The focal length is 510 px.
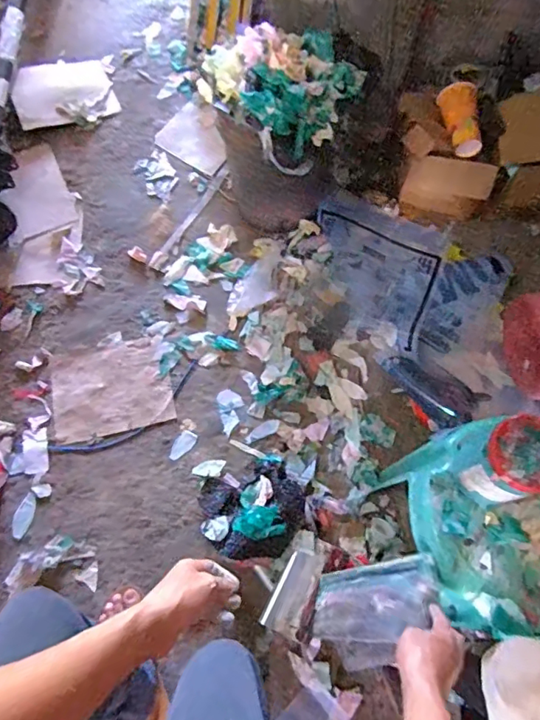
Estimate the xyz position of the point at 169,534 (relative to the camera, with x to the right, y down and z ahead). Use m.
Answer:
(-0.228, 0.396, 1.165)

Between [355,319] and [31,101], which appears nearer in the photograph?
[355,319]

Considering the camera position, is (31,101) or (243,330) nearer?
(243,330)

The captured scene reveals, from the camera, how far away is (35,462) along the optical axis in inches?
48.82

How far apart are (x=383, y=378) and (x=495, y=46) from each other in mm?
873

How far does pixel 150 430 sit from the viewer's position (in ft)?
4.18

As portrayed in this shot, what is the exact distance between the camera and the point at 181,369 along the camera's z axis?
4.350 feet

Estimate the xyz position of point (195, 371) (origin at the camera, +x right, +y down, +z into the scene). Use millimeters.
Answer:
(-191, 29, 1323)

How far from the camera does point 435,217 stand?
4.784ft

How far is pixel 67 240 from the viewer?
1.50 m

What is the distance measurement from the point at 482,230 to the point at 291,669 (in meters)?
1.19

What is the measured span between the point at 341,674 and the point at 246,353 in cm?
75.0

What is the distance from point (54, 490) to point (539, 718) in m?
1.04

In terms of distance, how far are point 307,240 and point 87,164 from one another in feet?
2.50

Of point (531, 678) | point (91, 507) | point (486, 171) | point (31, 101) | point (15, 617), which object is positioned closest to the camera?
point (531, 678)

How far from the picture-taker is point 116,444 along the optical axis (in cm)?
126.4

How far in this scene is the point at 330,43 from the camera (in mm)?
1158

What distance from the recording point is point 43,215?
1507 mm

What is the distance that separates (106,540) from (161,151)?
1.18 m

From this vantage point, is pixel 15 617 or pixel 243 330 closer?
pixel 15 617

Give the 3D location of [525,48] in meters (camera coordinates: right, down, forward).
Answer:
(0.629, -0.767, 1.265)

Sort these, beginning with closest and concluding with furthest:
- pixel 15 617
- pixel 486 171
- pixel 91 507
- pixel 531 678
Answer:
pixel 531 678, pixel 15 617, pixel 91 507, pixel 486 171

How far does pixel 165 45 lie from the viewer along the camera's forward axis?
72.64 inches
